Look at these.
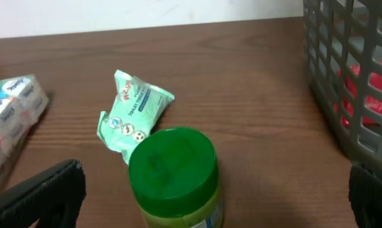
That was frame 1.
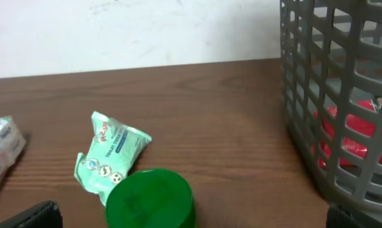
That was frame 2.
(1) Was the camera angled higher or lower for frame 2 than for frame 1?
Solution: higher
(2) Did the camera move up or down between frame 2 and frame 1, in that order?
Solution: down
